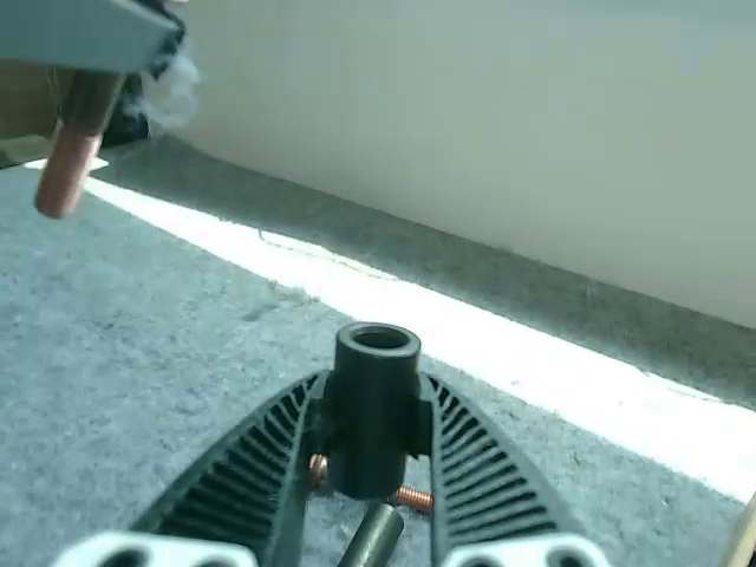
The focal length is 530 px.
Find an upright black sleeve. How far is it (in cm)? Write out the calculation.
Position in the image: (375, 395)
Edge pixels: (372, 323), (372, 497)
Apparent size = 497 − 323 = 174 px
Physical size ≈ 3.8 cm
Depth = focal length × physical size ÷ apparent size = 530 × 3.8 ÷ 174 = 11.6 cm
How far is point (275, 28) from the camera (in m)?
0.559
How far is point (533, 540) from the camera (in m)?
0.076
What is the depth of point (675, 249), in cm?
43.1
